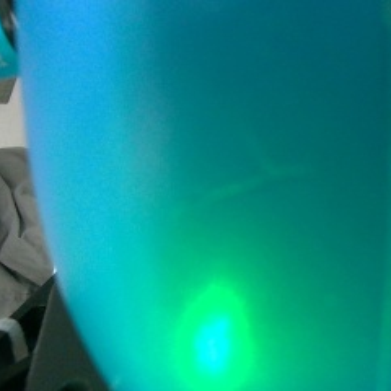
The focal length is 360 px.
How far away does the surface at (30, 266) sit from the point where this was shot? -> Depth: 13in.
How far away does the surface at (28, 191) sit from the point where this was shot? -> Depth: 14in.
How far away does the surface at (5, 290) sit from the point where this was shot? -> Depth: 14in.
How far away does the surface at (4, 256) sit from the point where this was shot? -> Depth: 13in.
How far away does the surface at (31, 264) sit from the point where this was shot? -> Depth: 13in.
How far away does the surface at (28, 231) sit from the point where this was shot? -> Depth: 13in.
